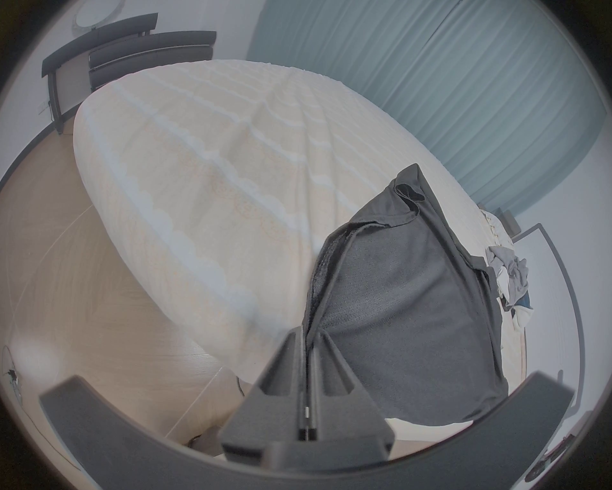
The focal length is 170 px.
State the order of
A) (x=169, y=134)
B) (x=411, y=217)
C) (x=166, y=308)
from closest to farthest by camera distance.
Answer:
1. (x=166, y=308)
2. (x=169, y=134)
3. (x=411, y=217)

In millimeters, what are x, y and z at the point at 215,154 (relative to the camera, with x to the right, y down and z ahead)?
(-87, -88, 137)

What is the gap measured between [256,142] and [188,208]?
4.41 inches

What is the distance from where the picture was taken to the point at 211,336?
0.306 feet

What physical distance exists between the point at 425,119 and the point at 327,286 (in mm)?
1701

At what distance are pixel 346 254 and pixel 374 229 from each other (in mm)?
55

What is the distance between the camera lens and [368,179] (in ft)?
0.74

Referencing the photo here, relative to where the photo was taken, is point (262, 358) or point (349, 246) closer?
point (262, 358)

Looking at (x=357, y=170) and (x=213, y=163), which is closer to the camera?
(x=213, y=163)

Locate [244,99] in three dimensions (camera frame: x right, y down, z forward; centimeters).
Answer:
(-10.0, -23.9, 20.8)

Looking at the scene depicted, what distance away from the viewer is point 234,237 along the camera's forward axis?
114 millimetres

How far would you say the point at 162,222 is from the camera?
9.7cm

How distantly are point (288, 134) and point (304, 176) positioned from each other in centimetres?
8.4

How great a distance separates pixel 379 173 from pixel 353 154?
0.184 ft

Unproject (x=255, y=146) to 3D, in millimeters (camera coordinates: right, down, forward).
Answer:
(-57, -110, 164)

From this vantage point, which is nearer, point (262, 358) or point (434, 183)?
point (262, 358)

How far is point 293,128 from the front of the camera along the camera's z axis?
0.21m

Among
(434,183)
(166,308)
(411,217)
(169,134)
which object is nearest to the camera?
(166,308)

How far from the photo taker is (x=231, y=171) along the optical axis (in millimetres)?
137

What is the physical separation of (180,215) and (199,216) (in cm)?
1.5

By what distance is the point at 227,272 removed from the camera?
10.3 cm

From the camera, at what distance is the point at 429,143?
1100 millimetres

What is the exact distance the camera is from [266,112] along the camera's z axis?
0.21 m
